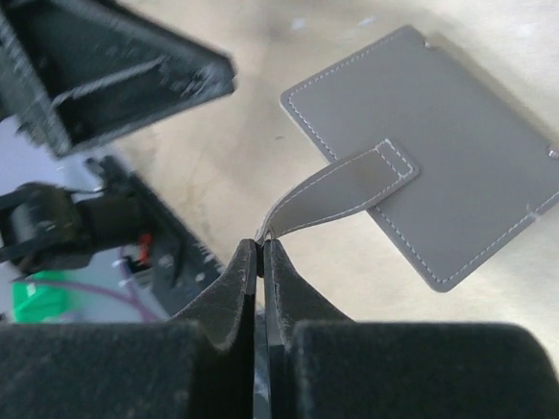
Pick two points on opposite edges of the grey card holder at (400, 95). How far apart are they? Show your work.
Actual size: about 10.8 cm
Edge pixels: (360, 51), (513, 237)
Apparent size = sqrt((513 - 360)^2 + (237 - 51)^2) = 241 px
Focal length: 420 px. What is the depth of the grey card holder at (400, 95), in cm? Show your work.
Distance = focal length * actual size / apparent size = 420 * 10.8 / 241 = 18.8 cm
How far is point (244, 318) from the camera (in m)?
0.079
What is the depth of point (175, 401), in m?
0.031
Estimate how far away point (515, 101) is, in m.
0.189
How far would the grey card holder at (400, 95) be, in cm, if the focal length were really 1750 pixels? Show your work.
Distance = focal length * actual size / apparent size = 1750 * 10.8 / 241 = 78.4 cm
